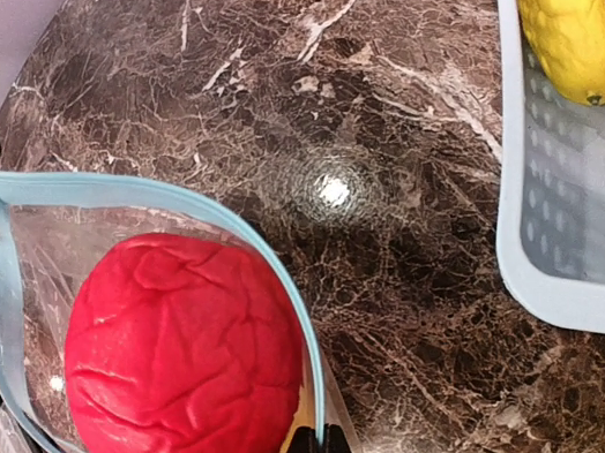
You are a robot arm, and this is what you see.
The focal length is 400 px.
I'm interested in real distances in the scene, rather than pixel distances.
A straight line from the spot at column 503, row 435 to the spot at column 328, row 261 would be 11.7 centimetres long.
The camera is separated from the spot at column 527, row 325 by 14.6 centimetres.
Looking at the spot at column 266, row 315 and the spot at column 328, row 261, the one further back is the spot at column 328, row 261.
